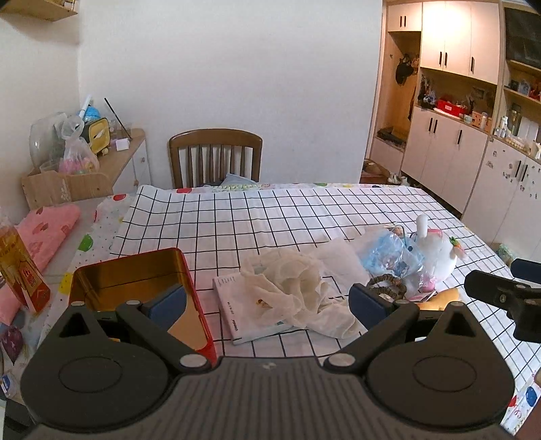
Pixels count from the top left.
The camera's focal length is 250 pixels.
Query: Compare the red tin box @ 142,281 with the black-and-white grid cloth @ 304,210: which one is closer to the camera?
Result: red tin box
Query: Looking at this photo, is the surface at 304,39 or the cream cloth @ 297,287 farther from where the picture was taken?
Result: surface at 304,39
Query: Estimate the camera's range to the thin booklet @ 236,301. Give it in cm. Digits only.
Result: 34.3
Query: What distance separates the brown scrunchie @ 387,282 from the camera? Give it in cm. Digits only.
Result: 41.1
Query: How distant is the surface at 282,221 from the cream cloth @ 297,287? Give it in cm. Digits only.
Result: 22.9
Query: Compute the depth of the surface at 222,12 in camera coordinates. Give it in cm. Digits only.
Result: 87.1
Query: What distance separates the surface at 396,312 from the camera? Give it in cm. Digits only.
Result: 8.4
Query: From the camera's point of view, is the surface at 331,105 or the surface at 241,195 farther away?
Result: surface at 331,105
